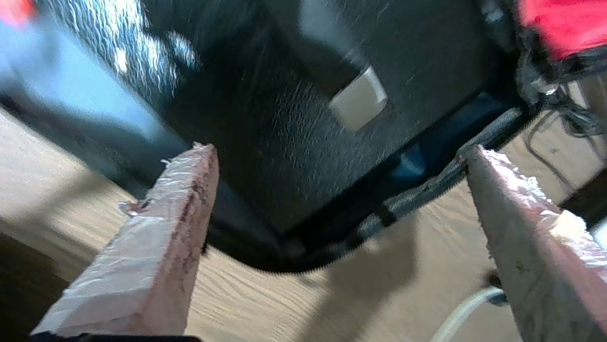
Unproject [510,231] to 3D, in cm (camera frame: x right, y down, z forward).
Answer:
(5.6, 1.6, 9.8)

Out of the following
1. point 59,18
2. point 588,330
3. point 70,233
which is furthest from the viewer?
point 70,233

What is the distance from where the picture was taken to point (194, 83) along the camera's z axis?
0.198 meters

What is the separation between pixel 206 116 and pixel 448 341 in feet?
1.842

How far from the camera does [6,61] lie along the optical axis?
0.578 feet

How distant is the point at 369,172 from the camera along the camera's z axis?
0.235 metres

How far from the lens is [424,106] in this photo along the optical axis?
219 mm

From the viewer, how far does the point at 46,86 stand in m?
0.185

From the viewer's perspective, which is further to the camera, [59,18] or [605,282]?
[59,18]

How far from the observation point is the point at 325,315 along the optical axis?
50.0 centimetres

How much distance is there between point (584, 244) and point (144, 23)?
19.1 centimetres

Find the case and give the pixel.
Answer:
(287, 116)

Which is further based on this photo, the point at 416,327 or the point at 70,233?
the point at 416,327

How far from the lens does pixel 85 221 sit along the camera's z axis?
1.209ft

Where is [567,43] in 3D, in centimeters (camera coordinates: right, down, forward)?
(13.6, -6.5, 18.8)

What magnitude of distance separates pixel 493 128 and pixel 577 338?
159 millimetres

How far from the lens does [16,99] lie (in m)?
0.176

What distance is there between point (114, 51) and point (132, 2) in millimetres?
25
